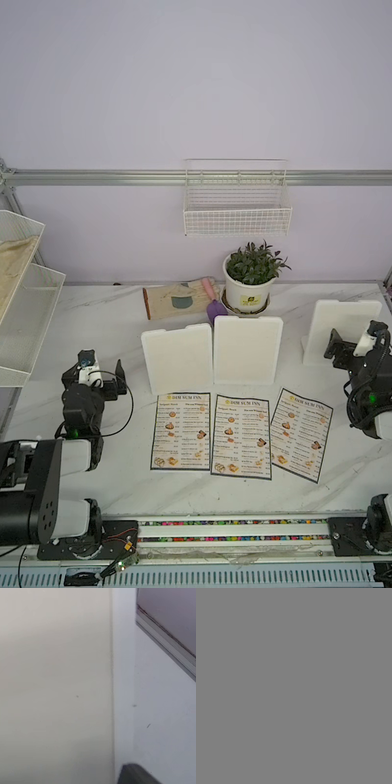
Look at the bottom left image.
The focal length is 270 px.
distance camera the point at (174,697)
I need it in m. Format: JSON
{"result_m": 0.346}
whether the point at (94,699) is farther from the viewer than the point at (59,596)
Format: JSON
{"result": true}
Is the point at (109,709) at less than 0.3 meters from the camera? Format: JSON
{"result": true}
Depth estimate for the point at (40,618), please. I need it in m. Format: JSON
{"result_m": 0.117}
